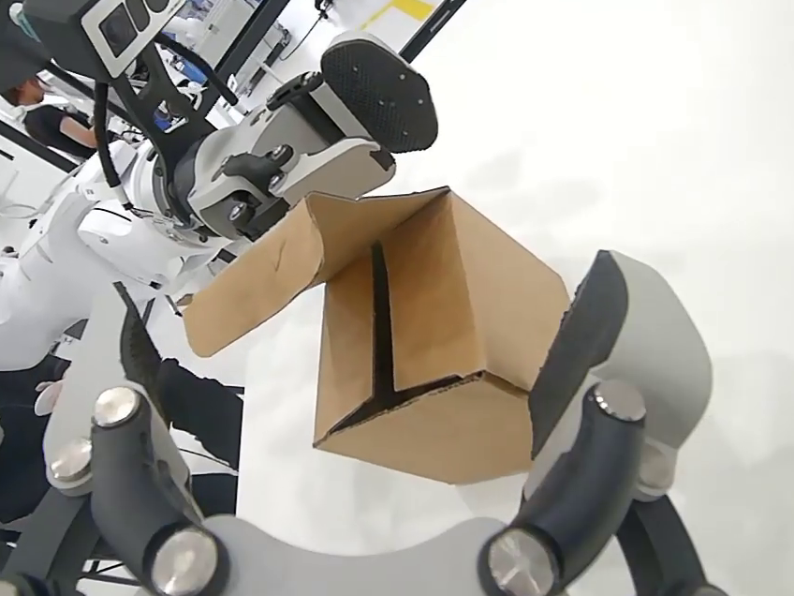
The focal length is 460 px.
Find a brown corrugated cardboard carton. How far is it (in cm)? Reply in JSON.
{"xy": [443, 317], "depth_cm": 15.4}
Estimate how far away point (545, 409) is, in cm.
8.7
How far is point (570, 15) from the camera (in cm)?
33.6
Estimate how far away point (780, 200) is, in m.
0.17
